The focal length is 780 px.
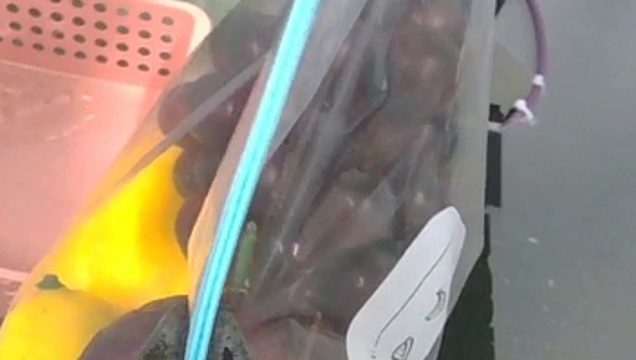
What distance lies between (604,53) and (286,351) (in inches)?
22.57

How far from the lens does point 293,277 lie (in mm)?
176

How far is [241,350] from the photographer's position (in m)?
0.12

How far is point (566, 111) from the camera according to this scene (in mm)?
630

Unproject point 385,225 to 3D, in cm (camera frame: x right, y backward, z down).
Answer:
(1.6, -18.9, 1.1)

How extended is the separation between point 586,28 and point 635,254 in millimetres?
214

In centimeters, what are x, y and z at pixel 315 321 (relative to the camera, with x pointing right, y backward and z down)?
(-0.1, -18.0, 3.3)

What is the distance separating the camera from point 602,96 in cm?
64.8

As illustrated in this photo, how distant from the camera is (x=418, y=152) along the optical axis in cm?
19.2

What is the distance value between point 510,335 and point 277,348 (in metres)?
0.37

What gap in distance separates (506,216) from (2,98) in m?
0.36

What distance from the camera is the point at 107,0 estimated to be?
497mm

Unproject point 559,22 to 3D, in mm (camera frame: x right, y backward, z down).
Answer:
(199, -685, -130)

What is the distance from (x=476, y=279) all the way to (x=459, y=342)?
0.157ft

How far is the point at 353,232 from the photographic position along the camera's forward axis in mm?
186

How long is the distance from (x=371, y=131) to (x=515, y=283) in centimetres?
37.4

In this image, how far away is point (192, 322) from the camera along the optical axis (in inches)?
4.51

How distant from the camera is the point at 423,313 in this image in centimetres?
19.8
